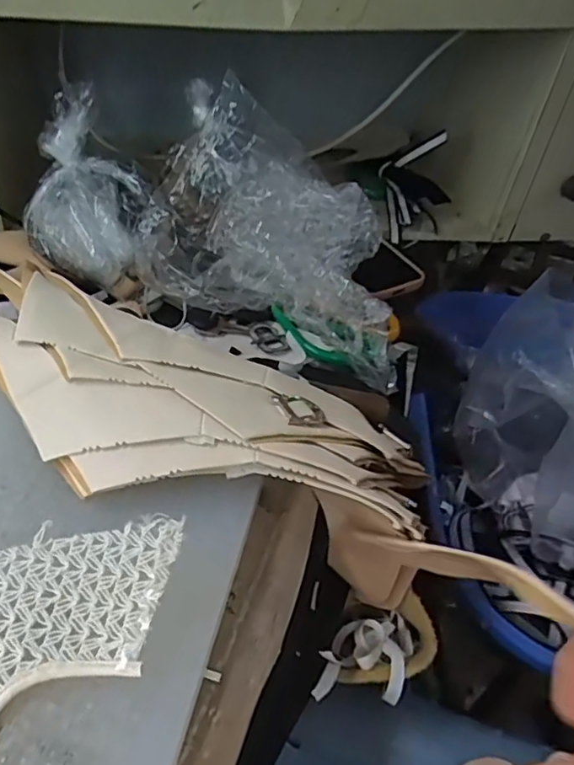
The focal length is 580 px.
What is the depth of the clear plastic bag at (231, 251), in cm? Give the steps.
Endpoints: (56, 95), (393, 387)
Real size ≈ 39.6 cm
Apparent size = √((393 − 56)² + (387 − 95)²) = 446 px
Distance = focal length × real size / apparent size = 580 × 39.6 / 446 = 51.5 cm
